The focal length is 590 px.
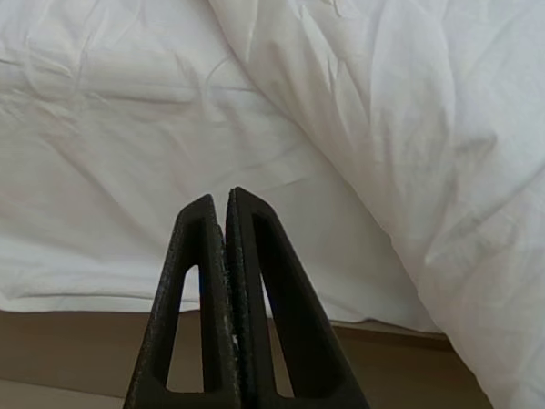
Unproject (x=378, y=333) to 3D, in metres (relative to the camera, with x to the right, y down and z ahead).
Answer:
(0.097, 0.122, 0.579)

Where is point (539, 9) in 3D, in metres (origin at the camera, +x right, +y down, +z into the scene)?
(0.165, -0.122, 0.416)

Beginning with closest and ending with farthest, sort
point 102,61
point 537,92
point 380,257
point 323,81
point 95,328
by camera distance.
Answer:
point 537,92
point 323,81
point 102,61
point 380,257
point 95,328

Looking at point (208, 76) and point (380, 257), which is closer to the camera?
point (208, 76)

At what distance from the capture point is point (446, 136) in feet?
1.29

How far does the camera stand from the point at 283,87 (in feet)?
1.49

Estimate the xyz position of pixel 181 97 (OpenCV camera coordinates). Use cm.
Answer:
(-7.4, -8.5, 47.5)

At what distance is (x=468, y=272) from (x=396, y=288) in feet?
0.52

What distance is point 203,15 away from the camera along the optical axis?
1.600 feet

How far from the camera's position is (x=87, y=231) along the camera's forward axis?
21.78 inches

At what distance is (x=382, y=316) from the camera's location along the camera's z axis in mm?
568

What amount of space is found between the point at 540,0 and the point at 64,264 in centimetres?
44.2

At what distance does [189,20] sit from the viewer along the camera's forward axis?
1.588 feet

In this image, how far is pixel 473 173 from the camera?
0.39 metres

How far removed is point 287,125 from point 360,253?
0.443 feet

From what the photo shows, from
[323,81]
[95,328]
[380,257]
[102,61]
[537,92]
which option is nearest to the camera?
[537,92]

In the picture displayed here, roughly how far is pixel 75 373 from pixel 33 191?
0.35m

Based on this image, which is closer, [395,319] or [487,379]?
[487,379]

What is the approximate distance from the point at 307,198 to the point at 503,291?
18.2 centimetres

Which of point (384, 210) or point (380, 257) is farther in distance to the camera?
point (380, 257)

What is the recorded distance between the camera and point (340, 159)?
0.45 meters

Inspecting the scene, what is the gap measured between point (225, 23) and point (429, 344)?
1.137 feet

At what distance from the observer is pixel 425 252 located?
1.388 ft
